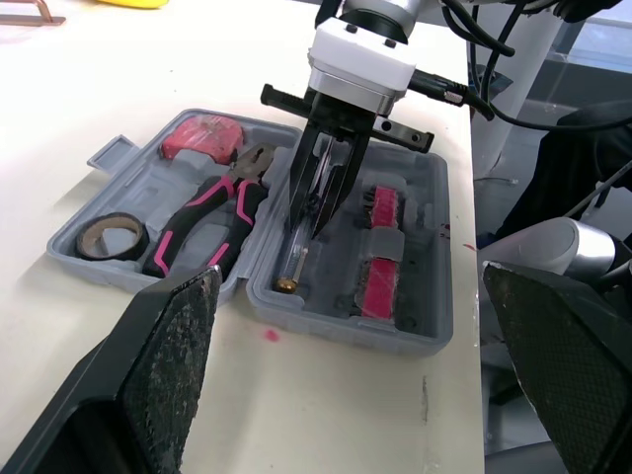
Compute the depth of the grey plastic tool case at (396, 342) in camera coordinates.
7.9 inches
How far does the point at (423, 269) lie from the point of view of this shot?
9.9 inches
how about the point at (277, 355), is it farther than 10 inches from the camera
no
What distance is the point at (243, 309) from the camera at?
8.7 inches
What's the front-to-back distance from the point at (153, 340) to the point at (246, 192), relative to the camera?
8.2 inches
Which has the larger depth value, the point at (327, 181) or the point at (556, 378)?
the point at (327, 181)
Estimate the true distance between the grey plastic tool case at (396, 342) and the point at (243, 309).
3.4 inches
